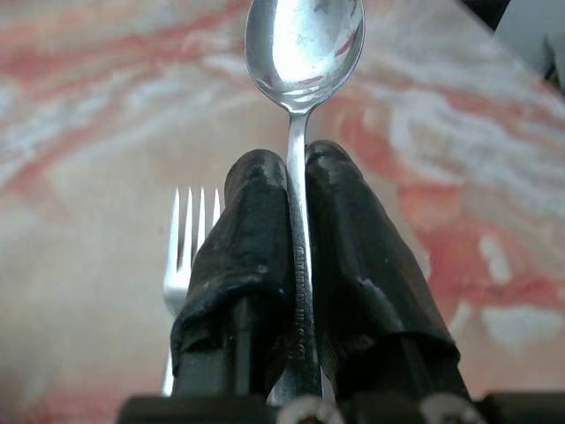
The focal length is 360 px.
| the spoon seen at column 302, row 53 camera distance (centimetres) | 11.7 |
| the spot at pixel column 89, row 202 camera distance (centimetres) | 18.2 |
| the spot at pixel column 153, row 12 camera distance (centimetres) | 32.8 |
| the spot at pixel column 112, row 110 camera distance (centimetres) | 23.3 |
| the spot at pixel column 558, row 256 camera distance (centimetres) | 16.9 |
